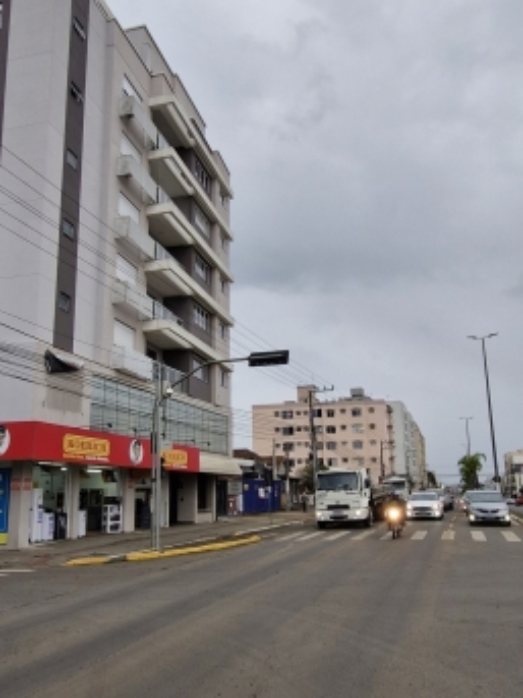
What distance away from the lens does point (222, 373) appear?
136ft

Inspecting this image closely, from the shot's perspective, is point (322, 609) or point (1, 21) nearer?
point (322, 609)

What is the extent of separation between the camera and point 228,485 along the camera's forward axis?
143 feet

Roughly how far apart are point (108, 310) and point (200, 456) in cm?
1003

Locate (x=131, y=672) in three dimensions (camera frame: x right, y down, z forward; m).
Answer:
(-1.38, 3.39, 6.53)

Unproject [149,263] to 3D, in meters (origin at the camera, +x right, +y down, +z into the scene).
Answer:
(-5.65, -4.19, 31.91)

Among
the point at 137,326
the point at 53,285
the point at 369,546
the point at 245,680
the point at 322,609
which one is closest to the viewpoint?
the point at 245,680

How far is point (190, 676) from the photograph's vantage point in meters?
6.35

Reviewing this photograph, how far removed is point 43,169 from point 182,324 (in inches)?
474

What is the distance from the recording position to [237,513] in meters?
44.7

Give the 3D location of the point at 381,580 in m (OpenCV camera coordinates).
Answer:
(2.26, 4.46, 12.27)

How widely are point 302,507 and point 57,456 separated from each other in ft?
111

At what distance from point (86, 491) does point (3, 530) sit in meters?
4.60

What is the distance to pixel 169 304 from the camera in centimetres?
3713

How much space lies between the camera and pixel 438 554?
55.5 ft

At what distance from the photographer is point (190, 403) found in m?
35.2

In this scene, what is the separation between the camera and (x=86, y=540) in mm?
24409

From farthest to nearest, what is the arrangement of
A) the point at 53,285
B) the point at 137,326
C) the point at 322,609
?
the point at 137,326
the point at 53,285
the point at 322,609

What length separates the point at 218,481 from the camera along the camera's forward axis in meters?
41.2

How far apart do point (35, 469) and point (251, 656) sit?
18.0 metres

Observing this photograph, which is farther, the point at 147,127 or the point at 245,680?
the point at 147,127

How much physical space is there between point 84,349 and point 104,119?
36.9 feet

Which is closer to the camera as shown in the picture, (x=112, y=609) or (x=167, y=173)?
(x=112, y=609)
